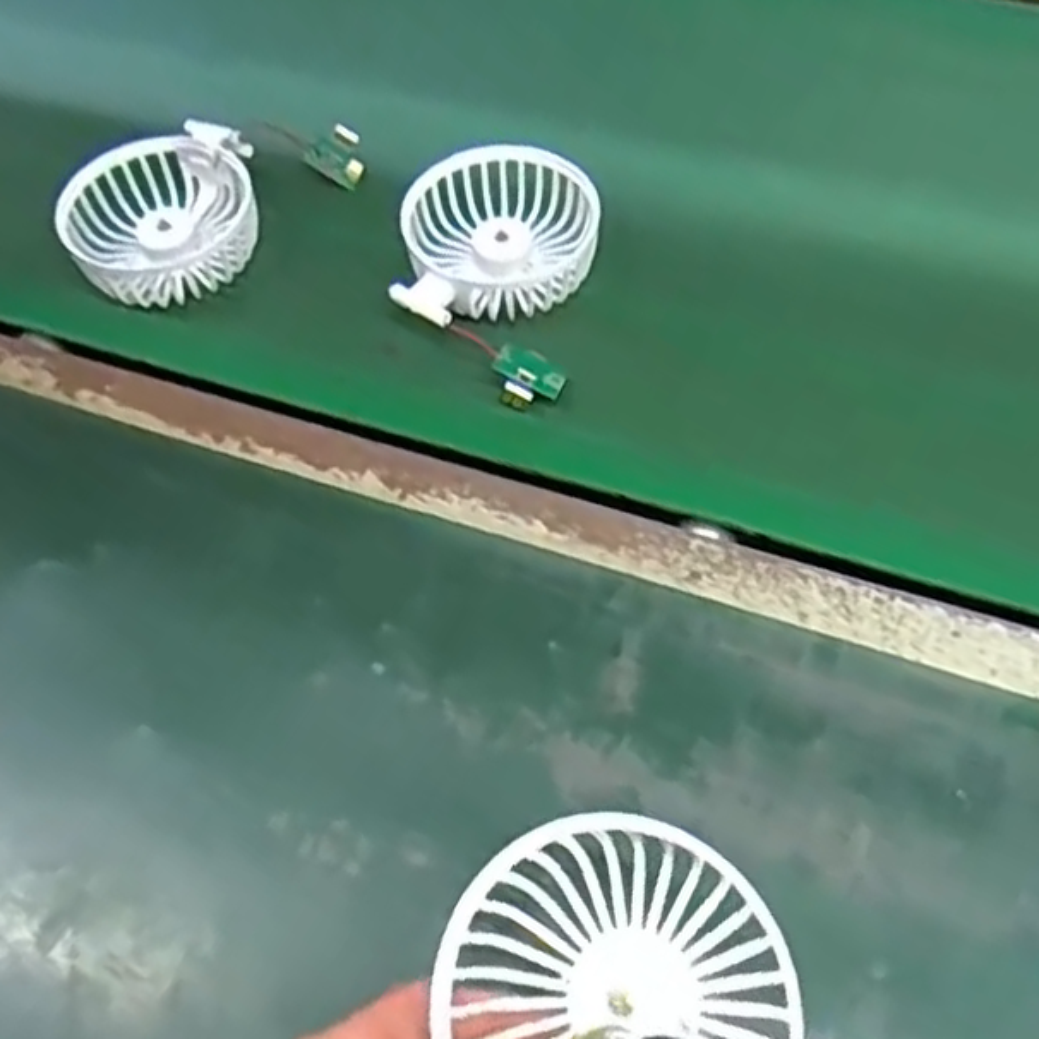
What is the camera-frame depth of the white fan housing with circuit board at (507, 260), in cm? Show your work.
Edge pixels: (514, 145), (514, 407)
Real size parallel to the image plane ≈ 11.9 cm
Size in the image = 407 - 145 = 262 px
Focal length ≈ 1040 px
Distance from the camera = focal length * real size / size in the image = 1040 * 11.9 / 262 = 47.2 cm
